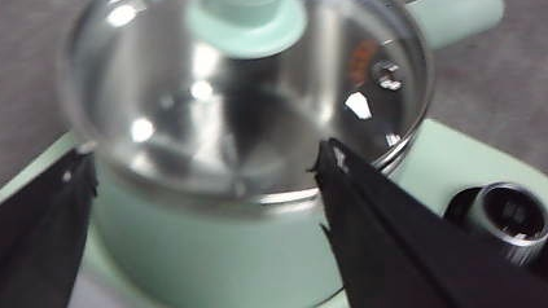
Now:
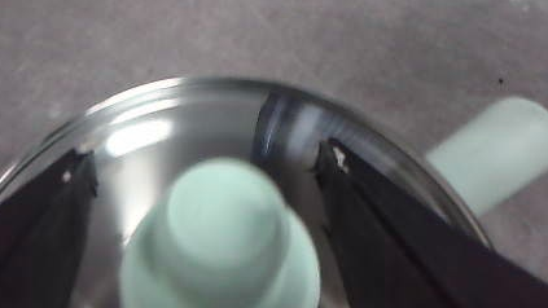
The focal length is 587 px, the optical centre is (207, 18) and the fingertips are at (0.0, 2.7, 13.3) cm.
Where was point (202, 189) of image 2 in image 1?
out of view
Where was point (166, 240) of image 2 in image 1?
out of view
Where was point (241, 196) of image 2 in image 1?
out of view
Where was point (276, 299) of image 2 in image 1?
[280, 23]
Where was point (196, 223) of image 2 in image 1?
out of view
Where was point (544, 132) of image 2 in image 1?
out of view
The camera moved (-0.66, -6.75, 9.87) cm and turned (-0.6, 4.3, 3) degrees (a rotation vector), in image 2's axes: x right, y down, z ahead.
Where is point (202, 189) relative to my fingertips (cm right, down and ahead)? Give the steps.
Match in image 1: out of view, so can't triangulate
Depth by eye ≈ 14.0 cm
Right of the camera = (x − centre x) × depth ÷ focal length = (202 − 207) × 14.0 ÷ 587 = -0.1 cm
Down from the camera = (y − centre y) × depth ÷ focal length = (189 − 18) × 14.0 ÷ 587 = 4.1 cm
From the fingertips = (right, down, depth) − fingertips = (-0.1, 4.1, 14.0) − (0.0, 2.7, 13.3) = (-0.1, 1.4, 0.7) cm
Between the fingers? maybe
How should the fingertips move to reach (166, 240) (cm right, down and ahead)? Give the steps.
Match in image 1: out of view, so can't triangulate
Depth by eye ≈ 13.4 cm
Right of the camera = (x − centre x) × depth ÷ focal length = (166 − 207) × 13.4 ÷ 587 = -0.9 cm
Down from the camera = (y − centre y) × depth ÷ focal length = (240 − 18) × 13.4 ÷ 587 = 5.1 cm
From the fingertips = (right, down, depth) − fingertips = (-0.9, 5.1, 13.4) − (0.0, 2.7, 13.3) = (-0.9, 2.4, 0.1) cm
Between the fingers? no
